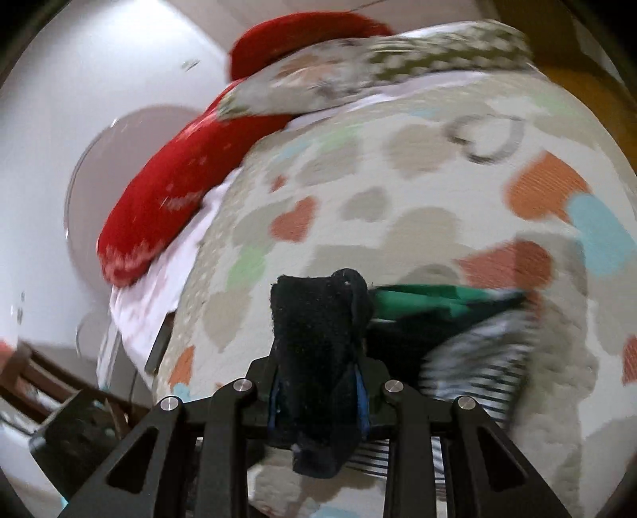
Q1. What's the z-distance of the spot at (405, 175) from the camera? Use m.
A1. 0.282 metres.

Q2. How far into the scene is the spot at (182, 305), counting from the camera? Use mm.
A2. 466 millimetres.

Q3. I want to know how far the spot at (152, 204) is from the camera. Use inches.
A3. 24.8 inches.

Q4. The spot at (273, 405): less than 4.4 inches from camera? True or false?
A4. True.

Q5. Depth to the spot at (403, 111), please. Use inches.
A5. 13.7 inches.

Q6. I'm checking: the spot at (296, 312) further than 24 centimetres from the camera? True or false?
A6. False.

